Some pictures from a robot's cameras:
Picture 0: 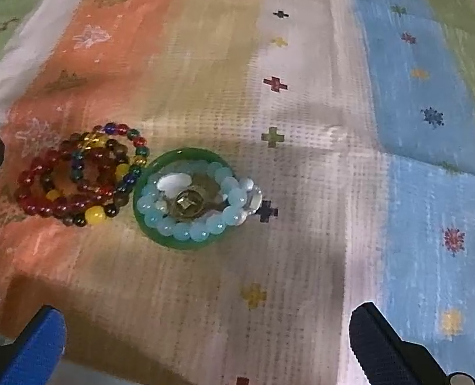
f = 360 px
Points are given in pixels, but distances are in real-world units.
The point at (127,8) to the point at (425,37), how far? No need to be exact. Around 33 centimeters
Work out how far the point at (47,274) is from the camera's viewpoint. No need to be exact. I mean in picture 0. Around 21 centimeters
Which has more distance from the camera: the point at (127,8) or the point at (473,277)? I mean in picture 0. The point at (127,8)
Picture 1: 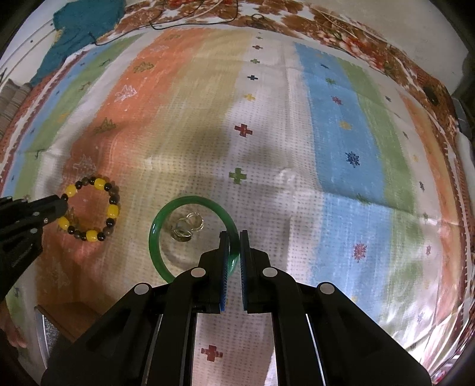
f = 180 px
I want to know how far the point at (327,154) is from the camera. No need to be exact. Around 19 centimeters
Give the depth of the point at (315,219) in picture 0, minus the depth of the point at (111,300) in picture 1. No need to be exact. 10 centimeters
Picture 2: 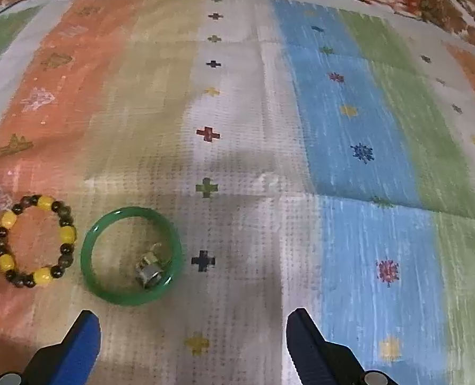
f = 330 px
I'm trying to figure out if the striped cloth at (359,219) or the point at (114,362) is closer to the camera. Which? The point at (114,362)
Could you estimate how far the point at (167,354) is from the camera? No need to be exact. Around 18 centimeters
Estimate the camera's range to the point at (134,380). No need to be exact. Around 17 centimeters
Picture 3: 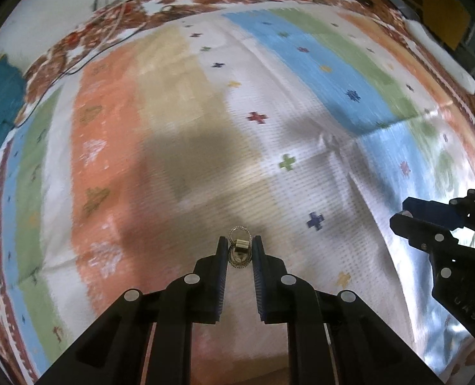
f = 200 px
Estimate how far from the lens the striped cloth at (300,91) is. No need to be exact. Around 20 centimeters
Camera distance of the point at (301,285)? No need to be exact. Around 7 centimeters
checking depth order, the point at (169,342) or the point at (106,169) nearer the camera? The point at (169,342)
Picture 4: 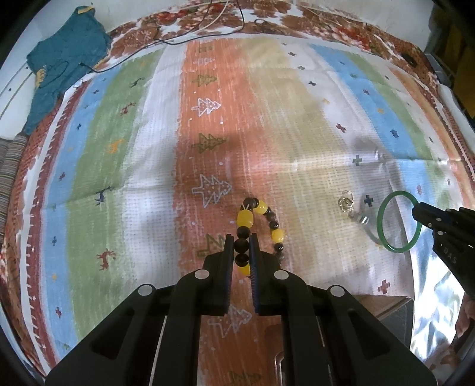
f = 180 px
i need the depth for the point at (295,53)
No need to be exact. Around 31 centimeters
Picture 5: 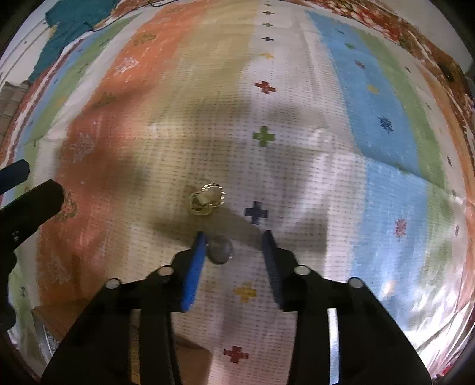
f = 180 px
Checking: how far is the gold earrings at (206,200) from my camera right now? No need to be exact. Around 13 centimeters
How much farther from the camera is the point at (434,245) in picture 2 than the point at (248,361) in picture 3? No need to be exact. 12 centimeters
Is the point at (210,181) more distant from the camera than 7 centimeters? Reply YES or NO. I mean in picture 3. YES
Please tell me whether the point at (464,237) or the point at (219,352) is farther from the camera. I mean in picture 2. The point at (464,237)
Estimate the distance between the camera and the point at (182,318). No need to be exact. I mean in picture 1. Around 5 centimeters
